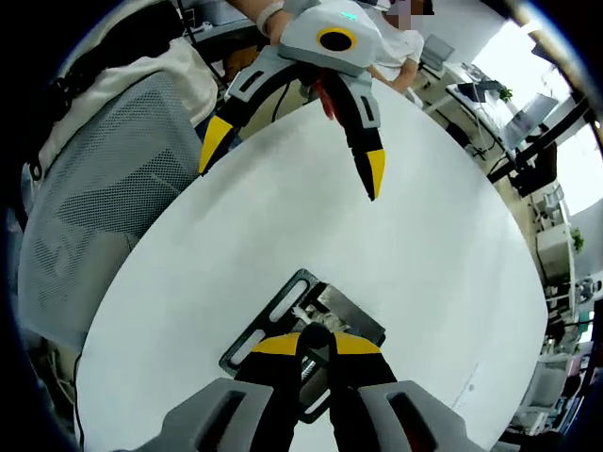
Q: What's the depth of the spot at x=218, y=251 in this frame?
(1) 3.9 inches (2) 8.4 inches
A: (2) 8.4 inches
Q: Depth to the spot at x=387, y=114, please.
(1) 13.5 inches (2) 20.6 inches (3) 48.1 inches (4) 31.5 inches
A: (1) 13.5 inches
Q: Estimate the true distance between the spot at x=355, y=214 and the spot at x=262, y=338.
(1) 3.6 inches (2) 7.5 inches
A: (2) 7.5 inches
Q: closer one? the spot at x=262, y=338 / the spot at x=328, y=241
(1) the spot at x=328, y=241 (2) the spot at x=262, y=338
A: (2) the spot at x=262, y=338
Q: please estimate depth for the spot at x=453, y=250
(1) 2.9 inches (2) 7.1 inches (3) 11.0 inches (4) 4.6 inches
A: (3) 11.0 inches
